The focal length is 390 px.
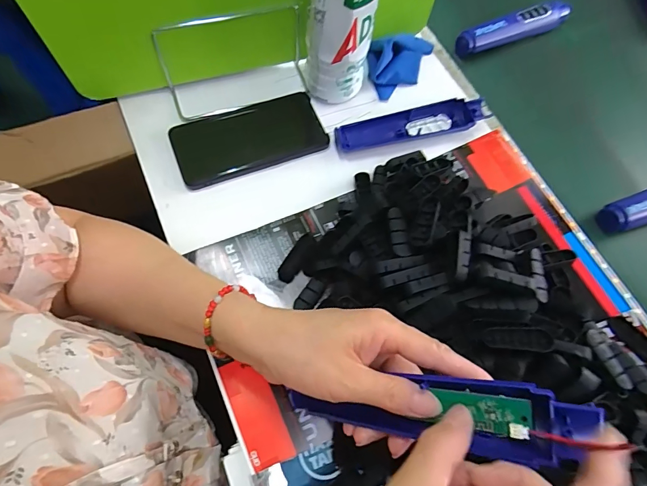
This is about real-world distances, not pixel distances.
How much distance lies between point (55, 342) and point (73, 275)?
0.087 m

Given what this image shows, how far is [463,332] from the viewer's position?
0.979 feet

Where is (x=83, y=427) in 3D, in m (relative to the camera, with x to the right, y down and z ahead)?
(-0.123, 0.095, 0.200)

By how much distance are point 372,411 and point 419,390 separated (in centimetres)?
3.6

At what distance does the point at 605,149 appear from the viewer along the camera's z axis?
1.933 feet

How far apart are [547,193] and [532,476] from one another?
0.307 meters

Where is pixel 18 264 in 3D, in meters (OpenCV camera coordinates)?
(-0.201, 0.014, 0.258)

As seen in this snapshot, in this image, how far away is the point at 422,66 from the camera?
1.589 feet

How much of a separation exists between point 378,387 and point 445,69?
417mm

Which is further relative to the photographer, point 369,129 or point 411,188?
point 369,129

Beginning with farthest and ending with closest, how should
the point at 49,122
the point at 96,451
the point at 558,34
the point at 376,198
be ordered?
the point at 49,122
the point at 558,34
the point at 376,198
the point at 96,451

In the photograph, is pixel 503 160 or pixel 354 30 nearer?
pixel 354 30

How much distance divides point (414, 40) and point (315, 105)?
14.6 centimetres

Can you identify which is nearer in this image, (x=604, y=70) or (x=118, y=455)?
(x=118, y=455)

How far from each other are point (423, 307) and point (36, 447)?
9.88 inches

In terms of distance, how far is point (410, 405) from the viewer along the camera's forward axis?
9.04 inches

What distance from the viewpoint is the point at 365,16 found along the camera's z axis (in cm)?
35.7

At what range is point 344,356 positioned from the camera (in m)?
0.230

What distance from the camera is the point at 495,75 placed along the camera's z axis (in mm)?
533

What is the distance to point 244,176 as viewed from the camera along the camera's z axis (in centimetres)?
41.0

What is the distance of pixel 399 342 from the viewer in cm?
23.8

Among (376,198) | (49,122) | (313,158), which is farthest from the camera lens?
(49,122)

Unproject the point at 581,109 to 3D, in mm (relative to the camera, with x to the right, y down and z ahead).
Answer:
(381, -197, 579)
